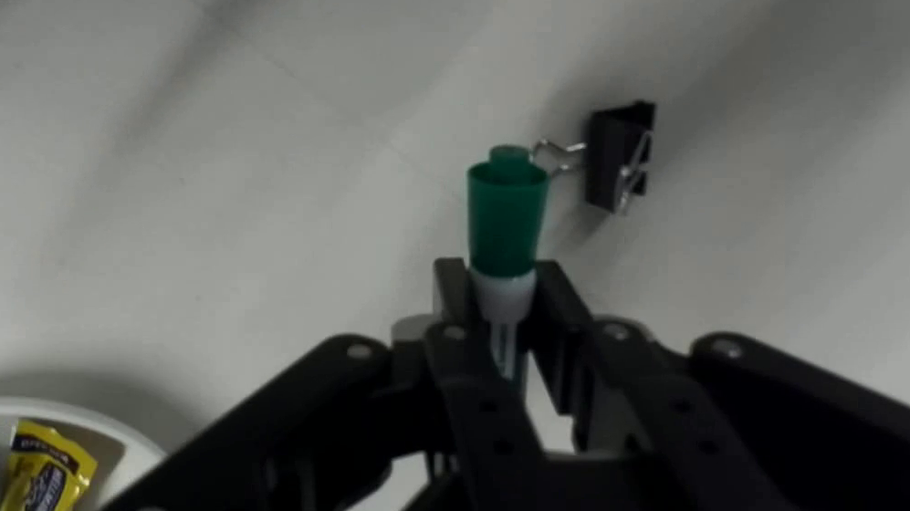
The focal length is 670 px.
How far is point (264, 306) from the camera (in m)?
0.219
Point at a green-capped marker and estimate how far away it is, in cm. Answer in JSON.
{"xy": [507, 181], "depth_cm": 15.1}
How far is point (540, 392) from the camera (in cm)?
15.0
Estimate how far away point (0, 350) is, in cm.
20.4
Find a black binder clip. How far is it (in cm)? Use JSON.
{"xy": [613, 151], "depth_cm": 20.7}
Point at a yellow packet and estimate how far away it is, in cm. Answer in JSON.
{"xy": [49, 464], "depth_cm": 21.0}
